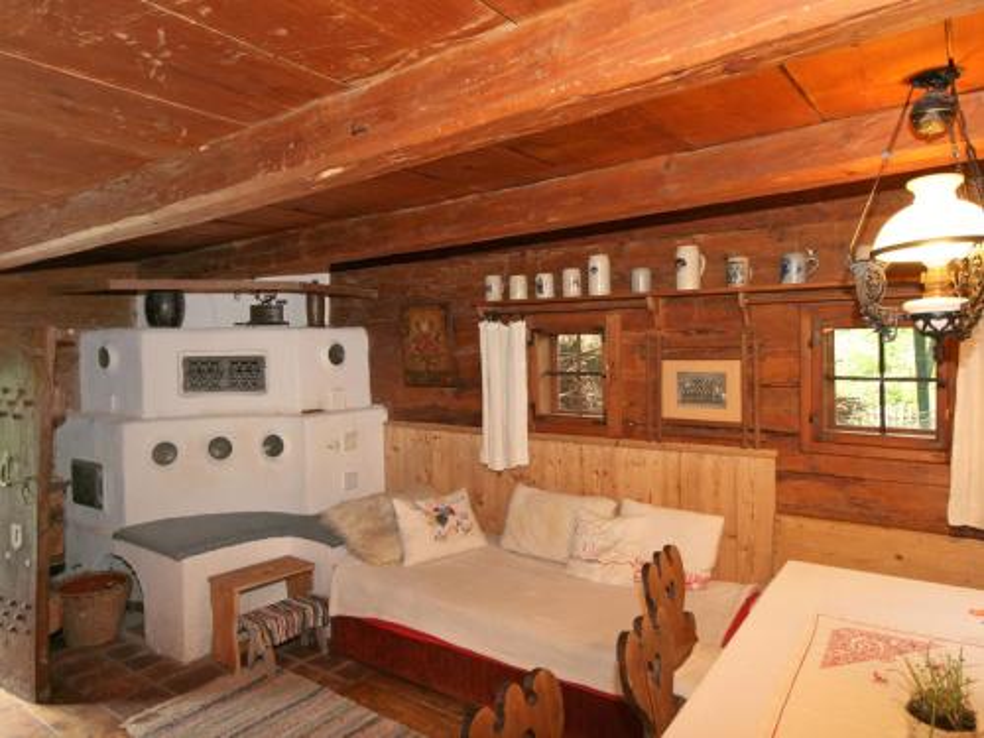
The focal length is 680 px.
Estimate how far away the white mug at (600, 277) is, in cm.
378.3
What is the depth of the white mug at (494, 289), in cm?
425.4
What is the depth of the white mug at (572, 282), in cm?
391.8
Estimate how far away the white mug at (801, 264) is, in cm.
324.0
